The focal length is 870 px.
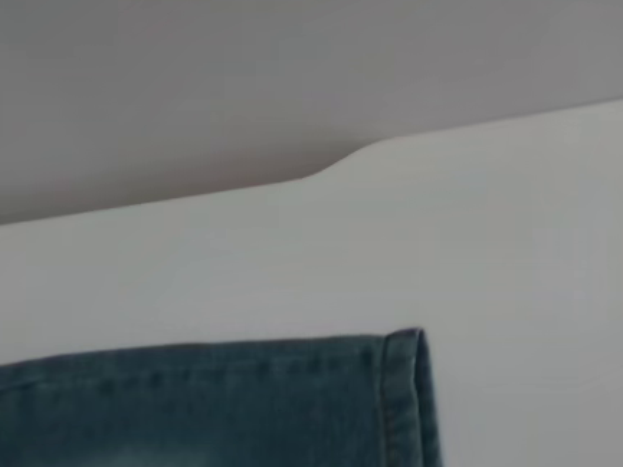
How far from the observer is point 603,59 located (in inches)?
18.34

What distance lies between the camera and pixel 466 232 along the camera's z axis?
1.513 feet

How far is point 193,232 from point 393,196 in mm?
129

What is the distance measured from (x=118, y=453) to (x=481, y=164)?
0.249 meters

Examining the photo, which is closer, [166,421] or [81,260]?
[166,421]

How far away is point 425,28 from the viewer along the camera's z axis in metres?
0.460

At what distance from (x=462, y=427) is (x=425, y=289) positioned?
82 millimetres

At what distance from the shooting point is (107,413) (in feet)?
1.511

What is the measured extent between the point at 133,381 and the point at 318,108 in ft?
0.622

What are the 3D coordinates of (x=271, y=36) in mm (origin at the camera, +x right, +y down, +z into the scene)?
(-22, -109, 477)

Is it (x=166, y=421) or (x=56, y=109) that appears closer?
(x=166, y=421)

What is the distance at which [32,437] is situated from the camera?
468mm

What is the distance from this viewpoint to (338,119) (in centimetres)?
52.3

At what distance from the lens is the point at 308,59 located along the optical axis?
487mm

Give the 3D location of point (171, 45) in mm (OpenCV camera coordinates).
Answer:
(-79, -107, 492)

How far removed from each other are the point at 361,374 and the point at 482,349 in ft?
0.191

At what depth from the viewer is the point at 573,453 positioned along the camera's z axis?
1.184 ft

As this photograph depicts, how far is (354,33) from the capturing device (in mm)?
468

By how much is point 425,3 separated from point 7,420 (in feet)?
1.037

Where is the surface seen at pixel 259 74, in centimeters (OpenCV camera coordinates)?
(-3.0, -9.3, 50.1)
